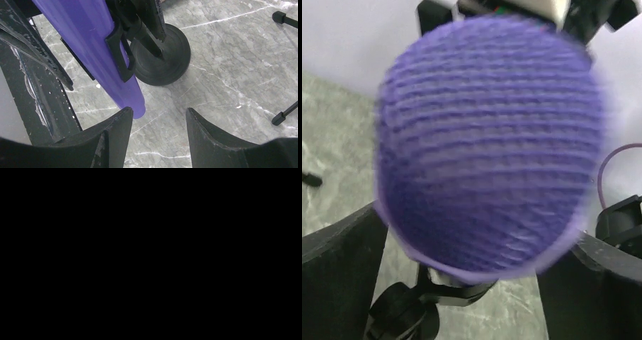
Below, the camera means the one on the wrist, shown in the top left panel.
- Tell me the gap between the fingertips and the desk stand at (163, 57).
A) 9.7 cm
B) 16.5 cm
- B
